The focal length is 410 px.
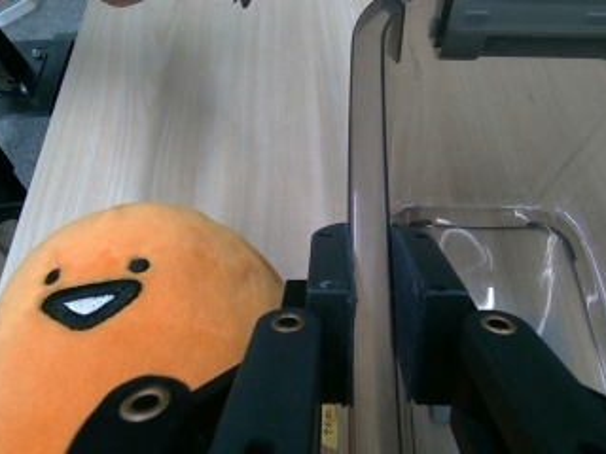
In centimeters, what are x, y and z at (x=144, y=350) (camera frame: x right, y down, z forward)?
(-4.4, 3.4, 11.7)

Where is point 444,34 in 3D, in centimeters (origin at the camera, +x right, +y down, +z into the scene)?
(5.4, -7.3, 15.4)

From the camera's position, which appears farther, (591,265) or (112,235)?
(591,265)

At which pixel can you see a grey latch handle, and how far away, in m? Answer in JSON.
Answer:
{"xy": [559, 27], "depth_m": 0.147}

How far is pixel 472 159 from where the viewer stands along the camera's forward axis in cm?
21.5

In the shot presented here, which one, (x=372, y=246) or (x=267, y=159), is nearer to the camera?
(x=372, y=246)

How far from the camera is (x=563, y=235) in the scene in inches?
9.24

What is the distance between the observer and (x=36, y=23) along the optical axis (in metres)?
1.389

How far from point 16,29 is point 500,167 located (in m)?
1.665

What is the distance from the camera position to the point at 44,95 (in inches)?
47.53

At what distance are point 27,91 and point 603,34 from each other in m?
1.433

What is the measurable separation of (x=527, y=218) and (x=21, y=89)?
1.417 m

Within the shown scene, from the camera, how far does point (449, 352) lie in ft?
0.240

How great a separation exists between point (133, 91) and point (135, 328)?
239 millimetres

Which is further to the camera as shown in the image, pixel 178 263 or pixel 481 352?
pixel 178 263

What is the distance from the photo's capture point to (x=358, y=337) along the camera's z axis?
7.7cm

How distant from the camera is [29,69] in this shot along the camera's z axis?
4.121 feet

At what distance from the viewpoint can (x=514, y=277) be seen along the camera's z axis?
0.742 feet
